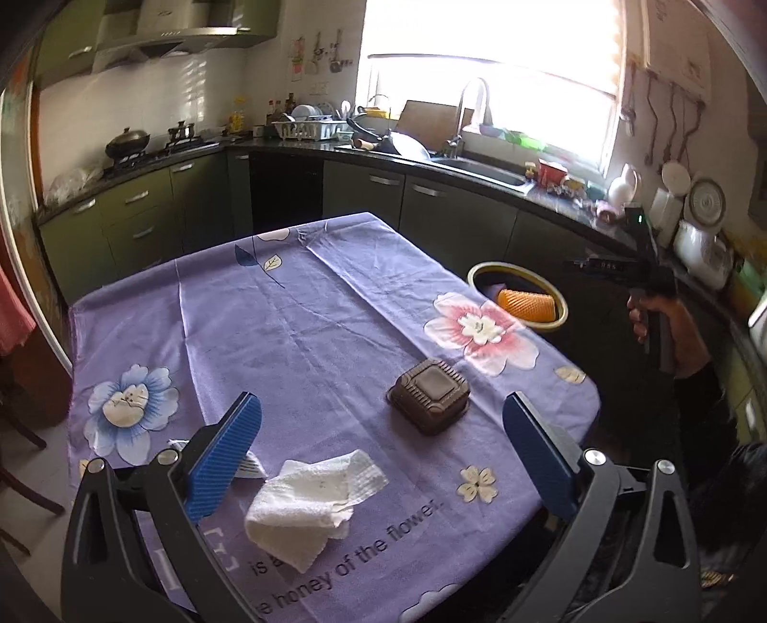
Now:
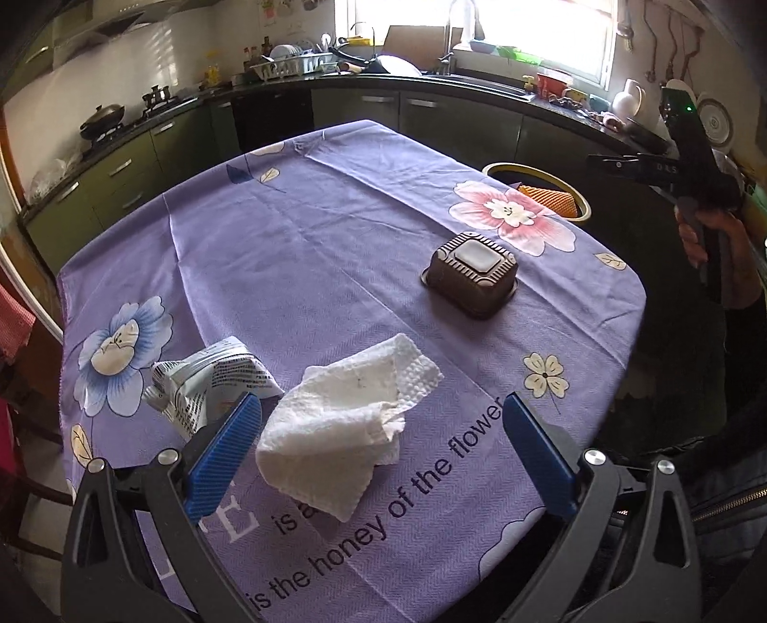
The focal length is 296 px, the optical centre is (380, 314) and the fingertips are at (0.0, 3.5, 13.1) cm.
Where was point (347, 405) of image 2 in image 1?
[311, 497]
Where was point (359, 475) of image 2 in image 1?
[316, 543]
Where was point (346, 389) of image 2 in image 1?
[312, 487]
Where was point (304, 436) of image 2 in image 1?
[279, 516]
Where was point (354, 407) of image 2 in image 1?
[315, 500]
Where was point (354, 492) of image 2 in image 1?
[310, 554]
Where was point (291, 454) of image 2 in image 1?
[269, 524]
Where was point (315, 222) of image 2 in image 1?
[306, 326]
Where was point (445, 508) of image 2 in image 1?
[378, 574]
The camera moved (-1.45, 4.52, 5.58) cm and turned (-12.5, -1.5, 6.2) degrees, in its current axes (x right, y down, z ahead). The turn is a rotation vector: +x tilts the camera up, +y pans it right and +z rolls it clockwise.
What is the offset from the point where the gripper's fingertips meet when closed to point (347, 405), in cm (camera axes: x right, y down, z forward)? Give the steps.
Same point in image 1: (311, 497)
Lens distortion: too large to triangulate
Estimated depth ≈ 13.4 cm
Right of the camera ≈ -1.6 cm
Down from the camera ≈ 4.3 cm
From the fingertips = (right, down, depth) - fingertips = (-1.6, 4.3, 13.4) - (0.0, 3.5, 13.1) = (-1.6, 0.8, 0.3) cm
Would closing now pinch that exact spot? yes
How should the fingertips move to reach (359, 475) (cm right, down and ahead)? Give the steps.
Same point in image 1: (316, 543)
Lens distortion: too large to triangulate
Estimated depth ≈ 13.1 cm
Right of the camera ≈ -1.1 cm
Down from the camera ≈ 8.0 cm
From the fingertips = (right, down, depth) - fingertips = (-1.1, 8.0, 13.1) - (0.0, 3.5, 13.1) = (-1.1, 4.5, 0.0) cm
Would closing now pinch that exact spot? no
